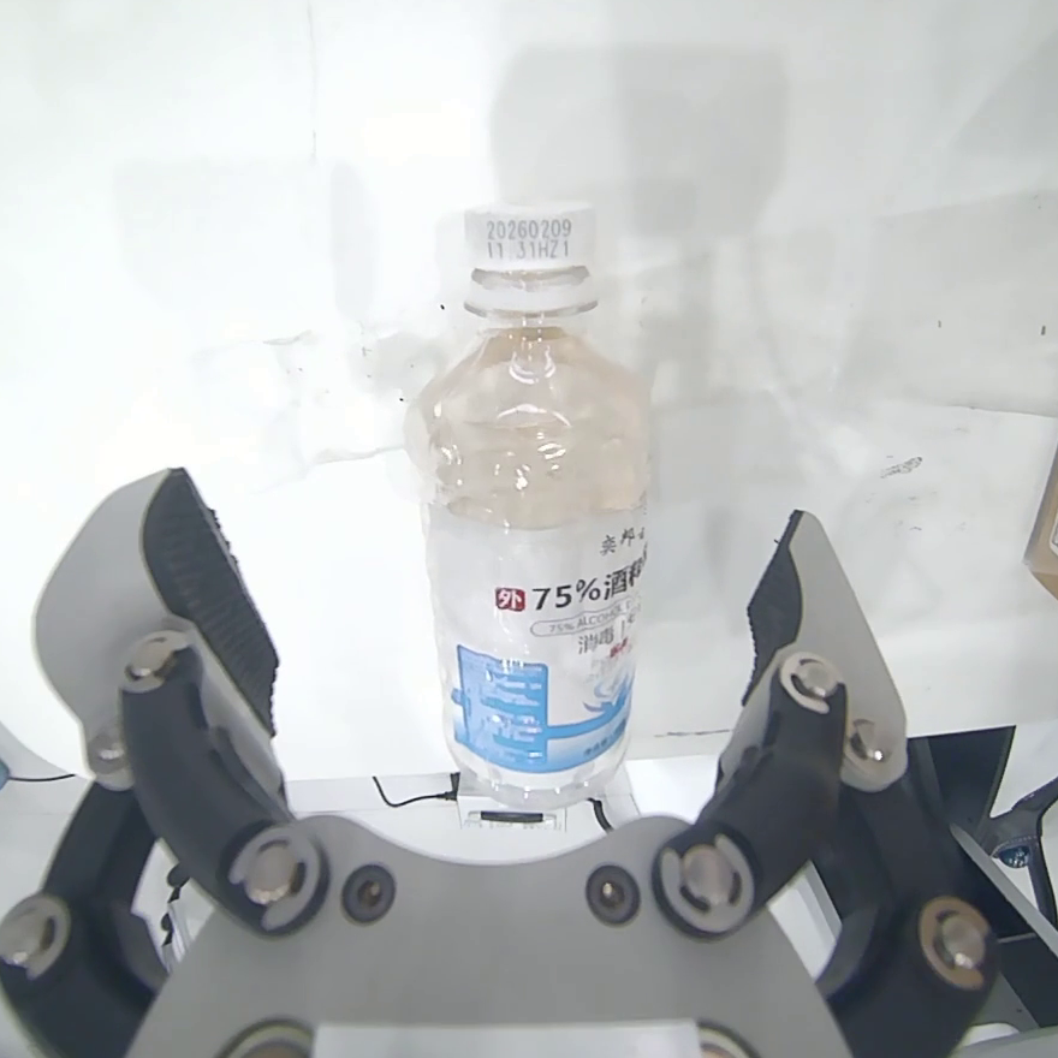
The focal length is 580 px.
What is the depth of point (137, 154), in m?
0.15
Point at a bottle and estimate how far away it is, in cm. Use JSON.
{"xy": [525, 441], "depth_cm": 13.2}
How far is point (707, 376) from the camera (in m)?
0.18
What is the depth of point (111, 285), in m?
0.17
